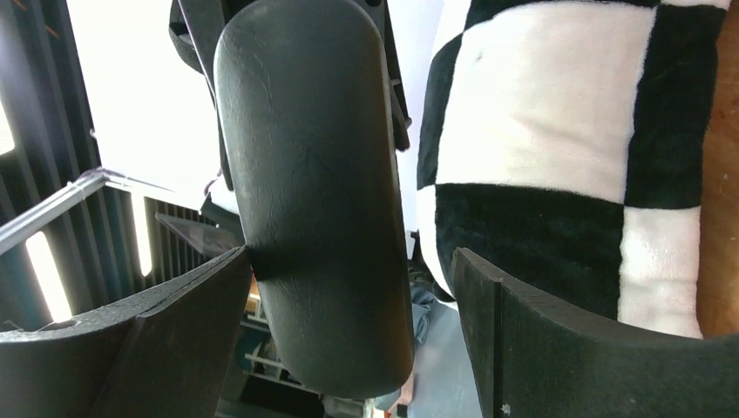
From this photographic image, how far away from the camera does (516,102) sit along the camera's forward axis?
28.2cm

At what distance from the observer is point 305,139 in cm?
11.9

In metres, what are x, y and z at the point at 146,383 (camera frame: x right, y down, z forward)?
(-0.046, 0.037, 0.078)

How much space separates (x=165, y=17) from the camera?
0.755m

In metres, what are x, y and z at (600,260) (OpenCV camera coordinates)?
(0.160, 0.037, 0.253)

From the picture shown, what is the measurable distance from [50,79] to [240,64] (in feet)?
9.941

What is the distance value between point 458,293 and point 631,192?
0.189 meters

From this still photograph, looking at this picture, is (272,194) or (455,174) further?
(455,174)

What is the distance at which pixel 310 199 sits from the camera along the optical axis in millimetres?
124

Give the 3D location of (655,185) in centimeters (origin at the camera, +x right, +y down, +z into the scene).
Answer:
(19.1, -1.4, 24.5)

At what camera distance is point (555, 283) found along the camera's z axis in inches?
10.17

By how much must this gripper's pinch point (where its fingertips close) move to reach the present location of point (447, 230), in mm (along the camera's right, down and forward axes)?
(78, 1, 182)

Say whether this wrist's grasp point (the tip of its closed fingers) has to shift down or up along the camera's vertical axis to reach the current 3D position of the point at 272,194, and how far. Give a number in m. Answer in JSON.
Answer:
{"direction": "up", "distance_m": 0.024}

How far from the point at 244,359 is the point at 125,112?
5.186m

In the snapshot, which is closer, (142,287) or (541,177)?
(541,177)

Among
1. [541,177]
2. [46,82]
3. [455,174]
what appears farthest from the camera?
[46,82]

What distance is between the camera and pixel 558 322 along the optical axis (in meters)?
0.074

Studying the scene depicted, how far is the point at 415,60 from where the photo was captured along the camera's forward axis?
28.77 inches

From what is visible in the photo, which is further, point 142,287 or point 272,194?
point 142,287

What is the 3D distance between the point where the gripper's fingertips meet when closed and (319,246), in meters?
0.024

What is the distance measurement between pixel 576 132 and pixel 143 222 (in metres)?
4.031

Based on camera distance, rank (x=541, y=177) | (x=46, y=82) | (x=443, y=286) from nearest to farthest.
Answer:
1. (x=541, y=177)
2. (x=443, y=286)
3. (x=46, y=82)

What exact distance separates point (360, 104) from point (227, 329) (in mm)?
85

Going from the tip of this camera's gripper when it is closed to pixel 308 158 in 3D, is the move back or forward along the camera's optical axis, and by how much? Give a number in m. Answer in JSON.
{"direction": "back", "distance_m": 0.029}

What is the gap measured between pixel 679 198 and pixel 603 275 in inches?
2.67

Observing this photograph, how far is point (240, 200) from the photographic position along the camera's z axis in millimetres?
137

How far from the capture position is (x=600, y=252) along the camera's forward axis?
0.255m
